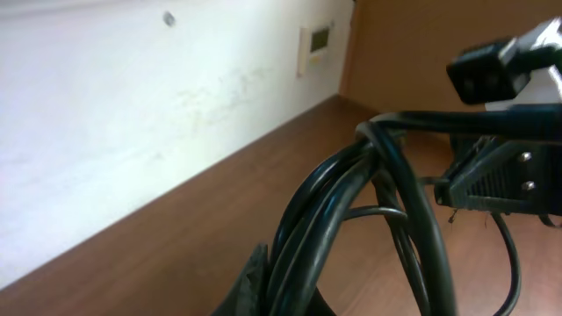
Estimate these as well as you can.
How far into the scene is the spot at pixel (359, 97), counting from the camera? 945 millimeters
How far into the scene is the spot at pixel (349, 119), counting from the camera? 862 millimeters
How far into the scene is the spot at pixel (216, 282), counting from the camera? 466 millimeters
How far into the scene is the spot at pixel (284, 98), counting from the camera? 768 millimeters
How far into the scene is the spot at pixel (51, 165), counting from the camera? 412 millimeters
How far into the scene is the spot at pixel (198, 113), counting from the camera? 573 millimeters
